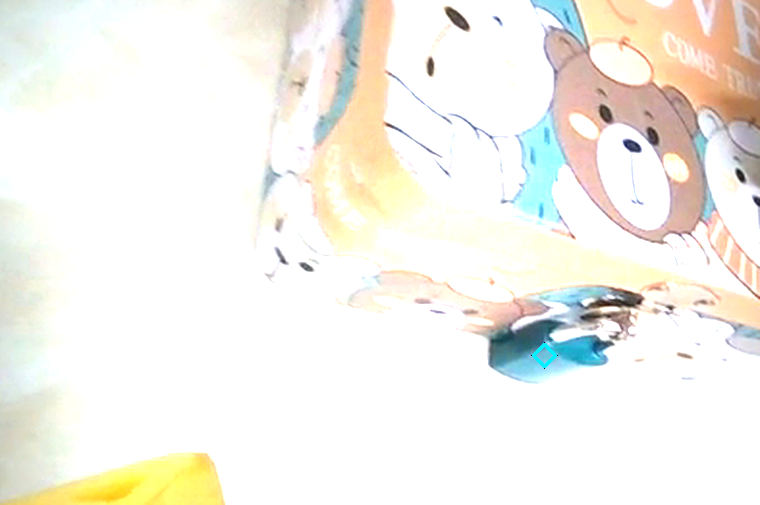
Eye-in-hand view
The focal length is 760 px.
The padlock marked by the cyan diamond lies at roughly 20.2 cm from the camera.
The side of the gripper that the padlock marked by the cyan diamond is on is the right.
